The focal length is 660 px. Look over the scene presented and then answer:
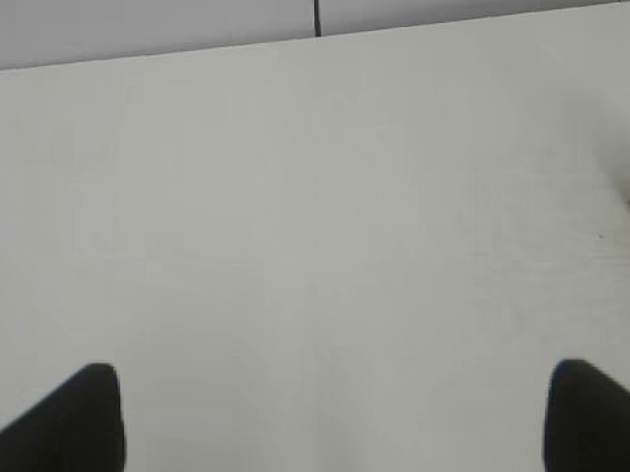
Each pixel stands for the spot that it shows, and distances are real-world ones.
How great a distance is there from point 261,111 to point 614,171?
12.43 inches

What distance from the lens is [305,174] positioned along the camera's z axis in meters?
0.559

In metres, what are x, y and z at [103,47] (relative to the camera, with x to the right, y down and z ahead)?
(-0.227, -0.202, 0.710)

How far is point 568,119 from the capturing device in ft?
1.958

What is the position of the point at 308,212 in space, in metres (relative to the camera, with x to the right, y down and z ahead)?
(-0.005, -0.019, 0.526)

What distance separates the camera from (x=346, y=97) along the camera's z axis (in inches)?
25.13

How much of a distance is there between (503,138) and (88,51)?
443 mm

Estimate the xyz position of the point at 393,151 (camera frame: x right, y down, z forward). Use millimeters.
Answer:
(68, -74, 576)

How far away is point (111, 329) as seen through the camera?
45.3 centimetres

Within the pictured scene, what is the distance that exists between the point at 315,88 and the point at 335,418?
36.0 cm

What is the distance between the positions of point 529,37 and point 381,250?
352mm

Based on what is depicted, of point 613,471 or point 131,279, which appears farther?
point 131,279

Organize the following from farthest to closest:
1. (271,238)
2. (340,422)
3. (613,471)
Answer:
(271,238) → (340,422) → (613,471)

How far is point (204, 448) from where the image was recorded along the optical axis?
38.8 centimetres

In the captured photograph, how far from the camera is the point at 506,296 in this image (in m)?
0.459

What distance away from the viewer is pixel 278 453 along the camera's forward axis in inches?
15.12

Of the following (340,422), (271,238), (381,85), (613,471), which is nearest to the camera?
(613,471)

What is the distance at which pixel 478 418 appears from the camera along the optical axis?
39.4cm

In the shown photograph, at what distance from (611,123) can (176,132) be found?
1.289ft

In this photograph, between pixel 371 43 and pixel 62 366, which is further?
pixel 371 43

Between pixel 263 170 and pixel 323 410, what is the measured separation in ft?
0.772

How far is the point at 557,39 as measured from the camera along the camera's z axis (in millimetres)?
695

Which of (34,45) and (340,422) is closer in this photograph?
(340,422)
